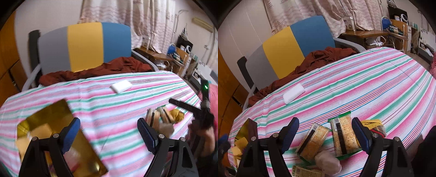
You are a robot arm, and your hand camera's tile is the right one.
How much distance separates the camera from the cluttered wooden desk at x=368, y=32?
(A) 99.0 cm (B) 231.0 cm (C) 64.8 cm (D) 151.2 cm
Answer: C
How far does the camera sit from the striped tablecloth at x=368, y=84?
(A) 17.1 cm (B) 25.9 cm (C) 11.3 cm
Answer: B
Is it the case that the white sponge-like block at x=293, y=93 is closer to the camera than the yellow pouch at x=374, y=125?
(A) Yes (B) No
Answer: B
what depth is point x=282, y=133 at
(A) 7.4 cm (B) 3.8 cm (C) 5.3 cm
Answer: A
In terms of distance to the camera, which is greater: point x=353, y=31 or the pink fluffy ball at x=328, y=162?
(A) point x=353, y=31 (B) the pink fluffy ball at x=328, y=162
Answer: A
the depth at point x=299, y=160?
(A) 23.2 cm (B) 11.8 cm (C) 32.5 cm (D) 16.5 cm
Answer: D
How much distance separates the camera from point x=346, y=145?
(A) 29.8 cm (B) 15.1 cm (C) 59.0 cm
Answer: B
